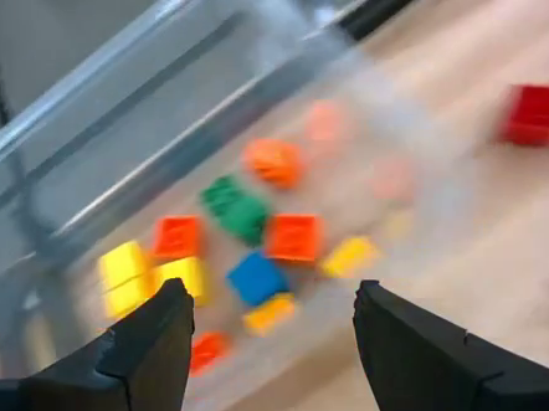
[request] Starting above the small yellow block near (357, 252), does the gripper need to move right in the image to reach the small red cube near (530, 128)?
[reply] yes
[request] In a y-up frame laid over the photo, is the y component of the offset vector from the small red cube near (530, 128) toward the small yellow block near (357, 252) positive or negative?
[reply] negative
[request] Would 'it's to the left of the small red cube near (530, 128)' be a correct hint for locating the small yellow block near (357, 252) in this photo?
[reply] yes
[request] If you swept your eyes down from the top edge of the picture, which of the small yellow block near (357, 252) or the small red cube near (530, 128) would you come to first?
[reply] the small red cube
